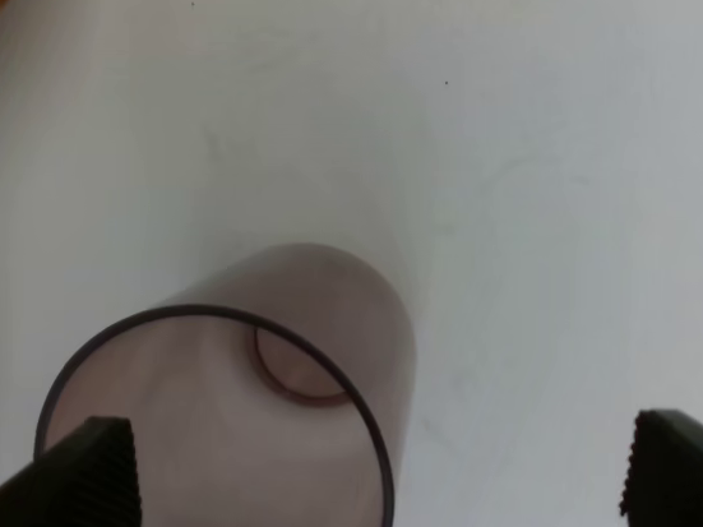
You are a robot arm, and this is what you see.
What's the spatial distance between the surface at (54, 169) and the surface at (197, 186)?
approx. 4 centimeters
How far does the surface at (340, 416) sit from the surface at (328, 207)?
approx. 6 centimeters
How much distance separates the camera from the surface at (197, 186)?
approx. 23 centimeters
What's the z-distance of the surface at (424, 188) from the camera?
approx. 22 centimeters
How far are the surface at (424, 188) and the surface at (314, 60) from each other?
approx. 5 centimeters
